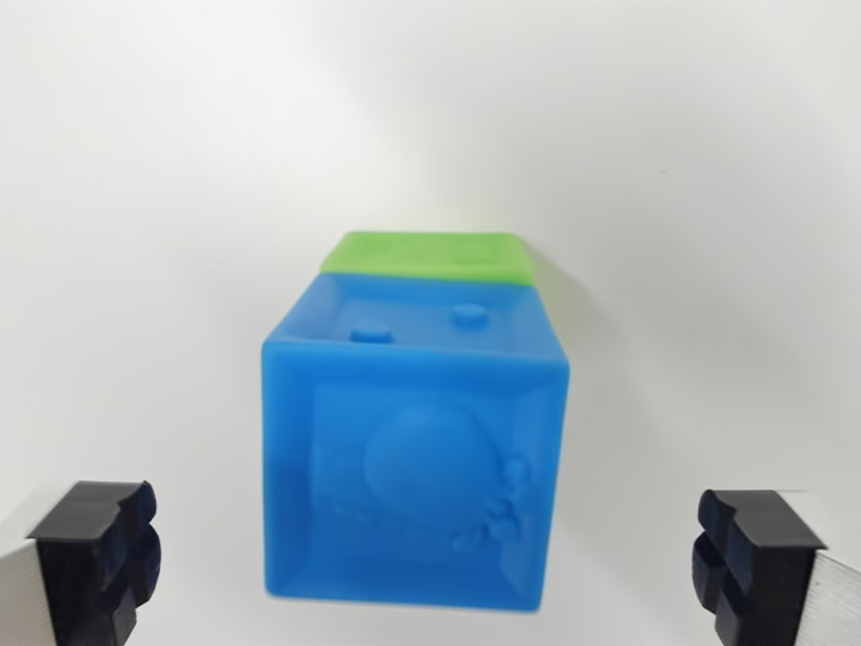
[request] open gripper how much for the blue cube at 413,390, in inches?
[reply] 2.1
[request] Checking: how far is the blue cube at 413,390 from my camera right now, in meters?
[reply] 0.123
